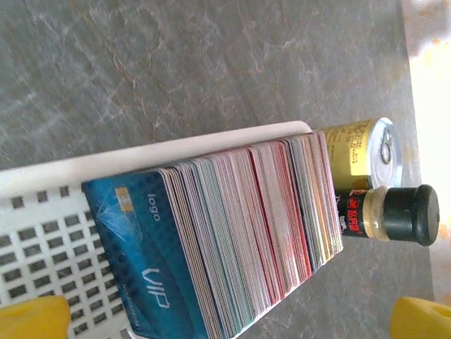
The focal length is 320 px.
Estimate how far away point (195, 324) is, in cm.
13.8
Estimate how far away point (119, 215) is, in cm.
14.2
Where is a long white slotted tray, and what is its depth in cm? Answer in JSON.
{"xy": [35, 247], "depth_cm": 13.9}
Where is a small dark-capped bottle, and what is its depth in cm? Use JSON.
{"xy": [383, 213], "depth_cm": 21.1}
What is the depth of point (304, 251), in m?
0.19
